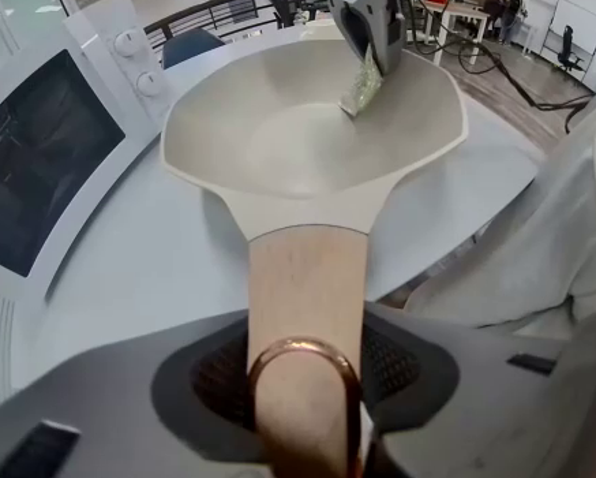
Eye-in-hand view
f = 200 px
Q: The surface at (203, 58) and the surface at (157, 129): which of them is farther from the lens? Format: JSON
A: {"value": "surface at (203, 58)"}
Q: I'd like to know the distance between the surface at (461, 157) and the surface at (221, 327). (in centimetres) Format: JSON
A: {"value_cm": 31.4}
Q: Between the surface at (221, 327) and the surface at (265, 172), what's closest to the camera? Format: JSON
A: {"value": "surface at (221, 327)"}
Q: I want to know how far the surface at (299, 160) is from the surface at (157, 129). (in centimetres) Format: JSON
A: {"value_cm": 27.6}
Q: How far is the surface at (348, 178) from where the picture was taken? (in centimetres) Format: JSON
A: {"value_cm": 21.0}
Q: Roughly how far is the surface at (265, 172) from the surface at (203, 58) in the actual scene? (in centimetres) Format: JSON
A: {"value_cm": 73.3}
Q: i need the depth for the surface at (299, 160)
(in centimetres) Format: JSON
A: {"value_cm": 23.3}
